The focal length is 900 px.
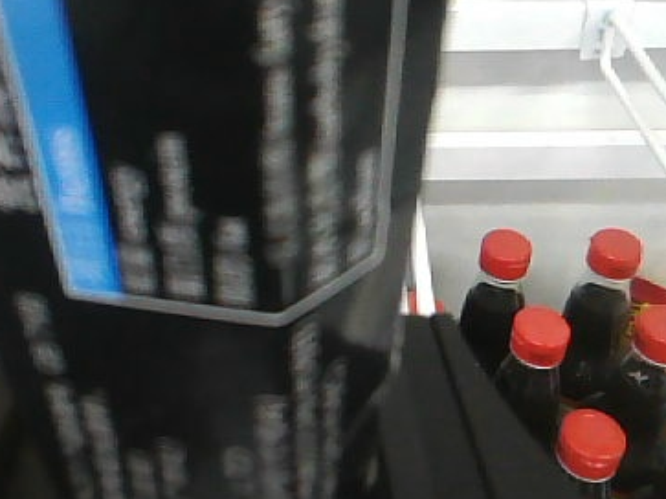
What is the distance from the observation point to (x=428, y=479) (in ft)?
0.26

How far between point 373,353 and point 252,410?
1.0 cm

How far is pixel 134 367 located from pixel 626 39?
490 millimetres

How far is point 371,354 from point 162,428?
0.02 m

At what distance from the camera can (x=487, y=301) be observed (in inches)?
23.75

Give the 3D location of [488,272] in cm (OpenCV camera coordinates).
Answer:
(9.8, 1.4, 58.9)

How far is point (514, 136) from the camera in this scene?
59.2cm

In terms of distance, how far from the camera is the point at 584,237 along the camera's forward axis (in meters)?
0.66

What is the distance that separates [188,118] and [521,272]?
0.55m

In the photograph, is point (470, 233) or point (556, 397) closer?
point (556, 397)

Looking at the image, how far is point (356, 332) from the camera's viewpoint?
6.5 centimetres

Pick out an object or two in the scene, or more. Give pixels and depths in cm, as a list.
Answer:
- shiny black pouch (215, 74): 4.8 cm

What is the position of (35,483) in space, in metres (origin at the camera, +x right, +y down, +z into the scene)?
(-0.026, 0.020, 0.080)

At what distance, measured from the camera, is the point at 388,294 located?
66 mm

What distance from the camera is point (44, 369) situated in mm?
63

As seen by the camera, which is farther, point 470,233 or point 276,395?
point 470,233

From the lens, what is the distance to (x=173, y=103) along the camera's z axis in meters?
0.05

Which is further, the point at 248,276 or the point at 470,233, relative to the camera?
the point at 470,233
